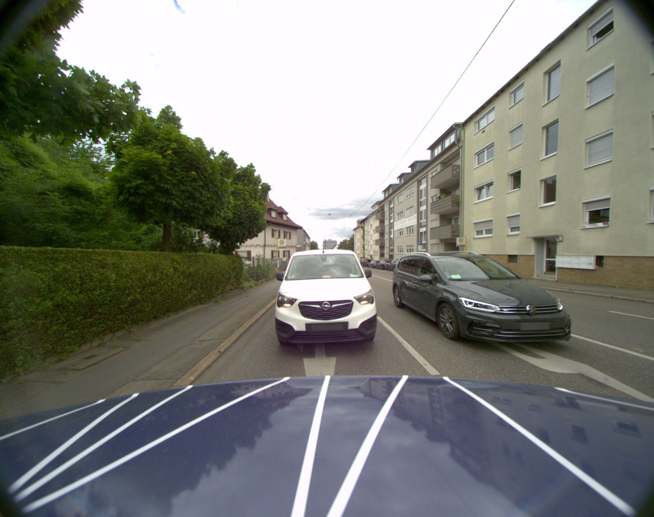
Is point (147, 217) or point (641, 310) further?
point (641, 310)

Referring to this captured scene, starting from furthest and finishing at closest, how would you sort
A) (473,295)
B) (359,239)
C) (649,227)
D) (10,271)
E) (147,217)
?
1. (359,239)
2. (649,227)
3. (147,217)
4. (473,295)
5. (10,271)

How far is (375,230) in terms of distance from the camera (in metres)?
54.8

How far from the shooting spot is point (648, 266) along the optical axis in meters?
9.12

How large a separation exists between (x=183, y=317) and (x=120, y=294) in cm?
235

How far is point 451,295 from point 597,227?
41.4ft

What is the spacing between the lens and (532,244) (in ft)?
46.4

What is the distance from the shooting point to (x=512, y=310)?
3.57 metres

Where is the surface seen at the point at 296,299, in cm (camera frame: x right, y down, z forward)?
(-52, 63, 380)

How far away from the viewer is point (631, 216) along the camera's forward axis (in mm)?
9592

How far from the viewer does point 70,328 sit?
3.40 meters

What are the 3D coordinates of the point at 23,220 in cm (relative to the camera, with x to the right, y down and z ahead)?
(-946, -127, 713)

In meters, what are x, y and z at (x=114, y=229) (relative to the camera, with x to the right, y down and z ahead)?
(-8.68, -1.28, 9.34)

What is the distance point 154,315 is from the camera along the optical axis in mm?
5112

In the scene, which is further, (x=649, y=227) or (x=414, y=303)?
(x=649, y=227)

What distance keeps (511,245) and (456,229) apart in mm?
5846

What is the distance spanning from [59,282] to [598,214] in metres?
19.4

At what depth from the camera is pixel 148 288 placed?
15.8ft

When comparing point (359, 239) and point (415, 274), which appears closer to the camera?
point (415, 274)

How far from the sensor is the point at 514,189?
15746mm

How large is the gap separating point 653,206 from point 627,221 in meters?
0.84

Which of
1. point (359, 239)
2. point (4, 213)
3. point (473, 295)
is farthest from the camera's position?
point (359, 239)

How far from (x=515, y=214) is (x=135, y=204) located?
1964 cm
